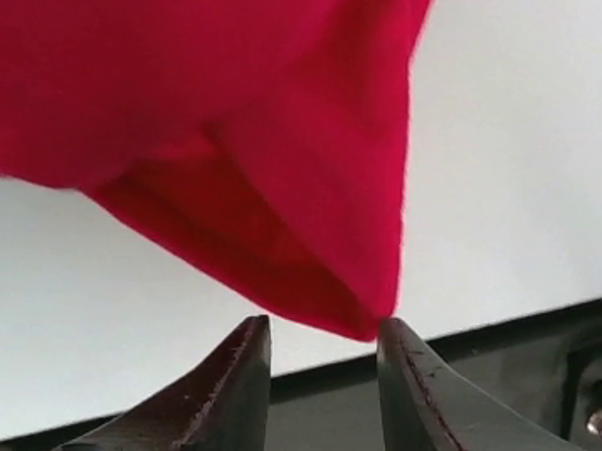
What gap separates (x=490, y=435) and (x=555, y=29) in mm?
171

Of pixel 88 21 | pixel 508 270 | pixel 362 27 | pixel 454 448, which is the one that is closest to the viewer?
pixel 454 448

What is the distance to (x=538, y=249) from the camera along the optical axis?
24.5cm

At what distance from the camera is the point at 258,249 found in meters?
0.18

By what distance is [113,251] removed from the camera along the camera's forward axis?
7.78 inches

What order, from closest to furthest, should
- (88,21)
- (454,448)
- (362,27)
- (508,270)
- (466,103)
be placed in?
(454,448), (88,21), (362,27), (466,103), (508,270)

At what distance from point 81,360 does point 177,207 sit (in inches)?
2.61

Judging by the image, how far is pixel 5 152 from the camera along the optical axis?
0.14 m

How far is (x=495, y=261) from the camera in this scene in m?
0.24

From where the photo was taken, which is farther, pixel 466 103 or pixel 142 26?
pixel 466 103

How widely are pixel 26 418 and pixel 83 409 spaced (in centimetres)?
1.7

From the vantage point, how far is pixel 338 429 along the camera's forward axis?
9.66 inches

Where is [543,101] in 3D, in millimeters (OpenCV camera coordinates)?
(83, -42, 222)

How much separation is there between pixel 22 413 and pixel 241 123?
4.85 inches

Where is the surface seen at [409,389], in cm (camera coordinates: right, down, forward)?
(1.7, 2.5, 9.9)

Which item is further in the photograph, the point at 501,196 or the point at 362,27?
the point at 501,196

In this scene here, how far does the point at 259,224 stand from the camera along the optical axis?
181mm

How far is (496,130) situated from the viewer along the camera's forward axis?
8.69 inches

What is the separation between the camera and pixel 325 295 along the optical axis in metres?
0.19

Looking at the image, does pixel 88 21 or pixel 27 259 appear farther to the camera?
pixel 27 259

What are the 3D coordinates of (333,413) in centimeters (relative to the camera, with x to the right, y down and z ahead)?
(1.2, 7.0, 24.2)

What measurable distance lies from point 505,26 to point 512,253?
82mm

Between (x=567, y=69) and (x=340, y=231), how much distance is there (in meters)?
0.11
